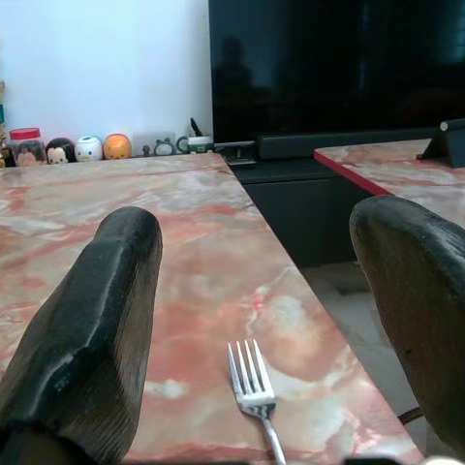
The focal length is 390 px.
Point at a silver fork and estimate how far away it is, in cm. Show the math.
Pixel: (255, 388)
Edges: (239, 409), (275, 398)
Size in pixels = √((275 - 239)² + (409 - 398)²) = 38 px
True size ≈ 2.5 cm
Distance = focal length × true size / size in pixels = 390 × 2.5 / 38 = 25.7 cm
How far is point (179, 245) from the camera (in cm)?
46.8
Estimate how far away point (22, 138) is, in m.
1.305
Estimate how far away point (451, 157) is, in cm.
70.4
